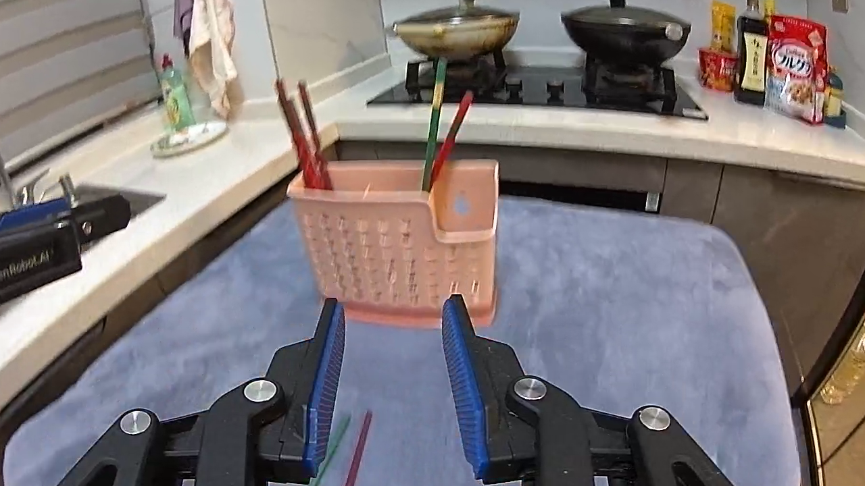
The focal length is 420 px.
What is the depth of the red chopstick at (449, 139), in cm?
37.3
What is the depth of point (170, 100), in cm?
100.4
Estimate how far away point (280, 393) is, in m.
0.076
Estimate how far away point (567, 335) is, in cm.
36.0
